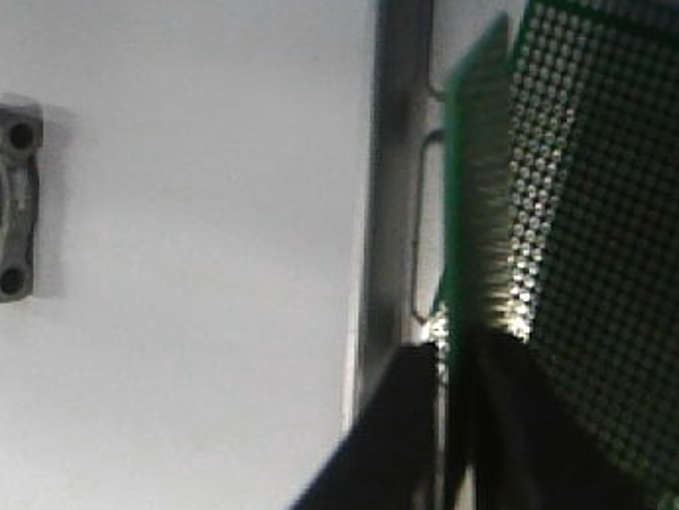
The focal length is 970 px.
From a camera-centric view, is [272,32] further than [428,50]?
Yes

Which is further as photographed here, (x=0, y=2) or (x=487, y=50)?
(x=0, y=2)

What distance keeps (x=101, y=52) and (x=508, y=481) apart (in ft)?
0.654

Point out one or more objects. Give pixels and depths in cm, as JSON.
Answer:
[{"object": "green circuit board", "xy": [483, 231], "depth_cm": 12.3}, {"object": "tray", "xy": [400, 91], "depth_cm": 18.4}]

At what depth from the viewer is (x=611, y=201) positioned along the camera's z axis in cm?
15.7

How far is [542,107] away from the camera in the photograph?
16.4 cm

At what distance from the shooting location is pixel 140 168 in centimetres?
25.0

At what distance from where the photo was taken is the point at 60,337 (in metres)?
0.279

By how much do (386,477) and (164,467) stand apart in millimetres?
175

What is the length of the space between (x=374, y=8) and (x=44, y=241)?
5.55 inches

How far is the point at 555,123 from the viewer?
0.162 metres

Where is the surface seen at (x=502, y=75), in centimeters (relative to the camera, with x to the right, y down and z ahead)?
(2.7, -3.0, 16.0)

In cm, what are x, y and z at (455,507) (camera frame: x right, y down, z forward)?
(1.3, 2.8, 11.2)

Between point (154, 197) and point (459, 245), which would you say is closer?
point (459, 245)

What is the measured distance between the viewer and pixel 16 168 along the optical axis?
27.6 cm

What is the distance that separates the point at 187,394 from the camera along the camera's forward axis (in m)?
0.243

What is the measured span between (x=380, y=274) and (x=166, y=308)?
0.250 ft

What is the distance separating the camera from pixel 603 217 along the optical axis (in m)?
0.158
